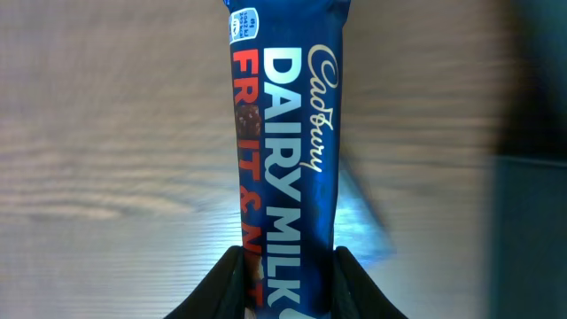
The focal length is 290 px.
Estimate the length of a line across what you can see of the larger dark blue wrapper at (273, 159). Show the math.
Real size ≈ 2.8 cm
Opposite edges: (238, 159), (337, 159)
Size in pixels = 337 - 238 = 99 px
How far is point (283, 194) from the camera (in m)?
0.078
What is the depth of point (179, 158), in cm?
21.5
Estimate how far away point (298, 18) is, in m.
0.073
